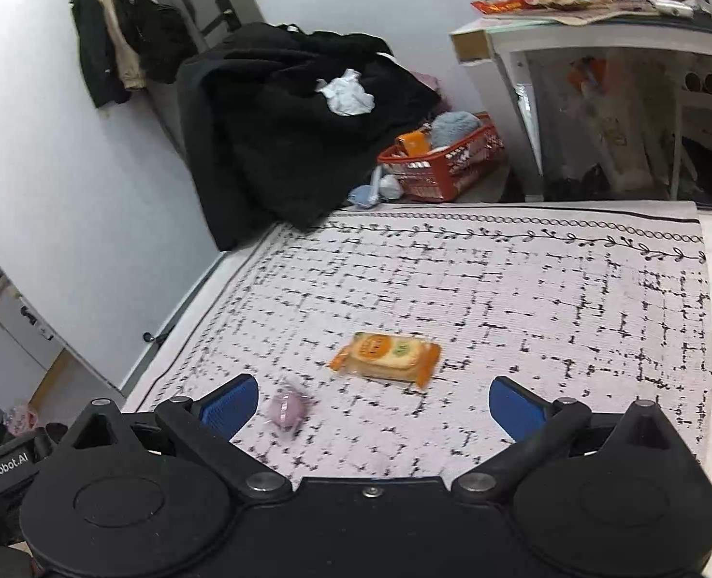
Q1. how far between pixel column 226, row 273 and the purple wrapped snack @ column 288, row 409
I need it in centimeters. Format: JSON
A1. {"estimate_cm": 34.1}

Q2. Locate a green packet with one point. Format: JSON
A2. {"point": null}

Q3. How far is it from pixel column 146, row 183 over to the orange cookie packet @ column 386, row 357, in centimeters? Format: JSON
A3. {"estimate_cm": 140.2}

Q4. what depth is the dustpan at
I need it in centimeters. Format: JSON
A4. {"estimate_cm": null}

